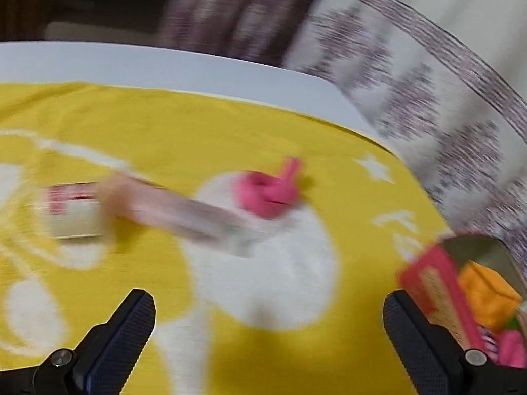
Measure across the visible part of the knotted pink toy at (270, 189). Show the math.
Physical size ≈ 4.0 cm
Endpoints: (265, 173), (280, 215)
Size in the image = √((280 - 265)² + (215 - 173)²) = 45 px
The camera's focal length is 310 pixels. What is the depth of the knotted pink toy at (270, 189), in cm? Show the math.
Distance from the camera = focal length × physical size / size in the image = 310 × 4.0 / 45 = 27.6 cm
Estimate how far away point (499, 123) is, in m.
0.385
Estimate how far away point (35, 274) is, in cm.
15.8
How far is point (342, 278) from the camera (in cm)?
25.9
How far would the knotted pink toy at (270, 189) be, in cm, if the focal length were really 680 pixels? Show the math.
Distance from the camera = focal length × physical size / size in the image = 680 × 4.0 / 45 = 60.4 cm
